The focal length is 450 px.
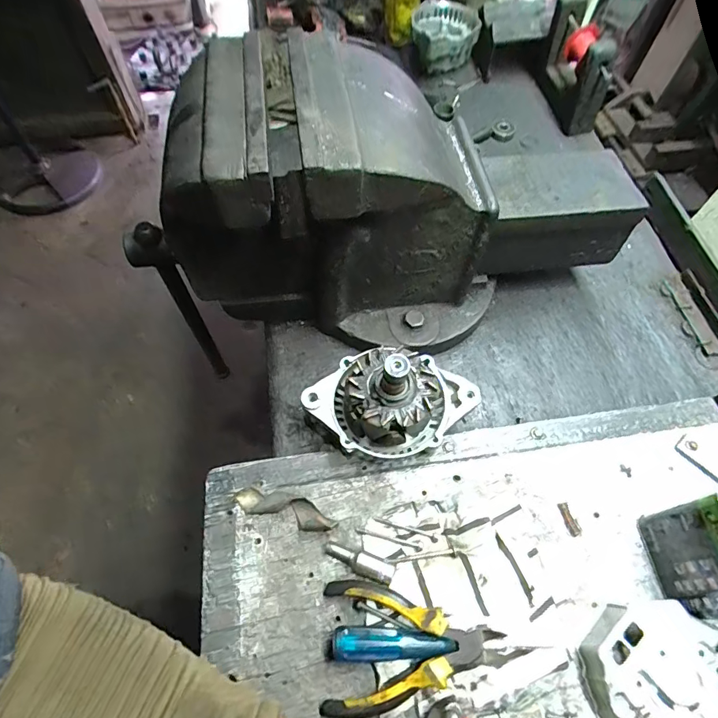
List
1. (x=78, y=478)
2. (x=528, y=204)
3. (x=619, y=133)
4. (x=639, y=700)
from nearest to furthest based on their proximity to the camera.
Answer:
1. (x=639, y=700)
2. (x=528, y=204)
3. (x=619, y=133)
4. (x=78, y=478)

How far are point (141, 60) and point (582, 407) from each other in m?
2.377

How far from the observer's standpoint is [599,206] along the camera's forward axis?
49.3cm

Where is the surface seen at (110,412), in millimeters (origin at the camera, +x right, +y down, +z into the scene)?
(-814, 177, 1474)

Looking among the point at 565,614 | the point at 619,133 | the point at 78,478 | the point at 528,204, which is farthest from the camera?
the point at 78,478

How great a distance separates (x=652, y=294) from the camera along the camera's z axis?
2.084ft

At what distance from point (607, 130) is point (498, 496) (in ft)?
3.155

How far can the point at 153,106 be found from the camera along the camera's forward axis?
200.2 centimetres

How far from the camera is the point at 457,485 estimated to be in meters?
0.465

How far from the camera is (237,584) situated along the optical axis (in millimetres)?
418

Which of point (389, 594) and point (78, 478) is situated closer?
point (389, 594)

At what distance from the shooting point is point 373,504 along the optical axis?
1.487 feet

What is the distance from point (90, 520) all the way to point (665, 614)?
1.349 m

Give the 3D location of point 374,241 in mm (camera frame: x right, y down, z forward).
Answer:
(15, -116, 444)

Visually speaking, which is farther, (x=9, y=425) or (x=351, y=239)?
(x=9, y=425)

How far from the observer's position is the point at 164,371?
1565mm

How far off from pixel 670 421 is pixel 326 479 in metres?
0.394

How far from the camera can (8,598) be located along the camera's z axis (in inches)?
10.26

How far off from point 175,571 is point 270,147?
1032mm

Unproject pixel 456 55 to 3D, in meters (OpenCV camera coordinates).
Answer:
(0.183, -0.568, 0.842)

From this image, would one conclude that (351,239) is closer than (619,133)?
Yes

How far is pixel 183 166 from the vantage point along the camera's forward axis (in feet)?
1.152

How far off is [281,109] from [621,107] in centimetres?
78.6
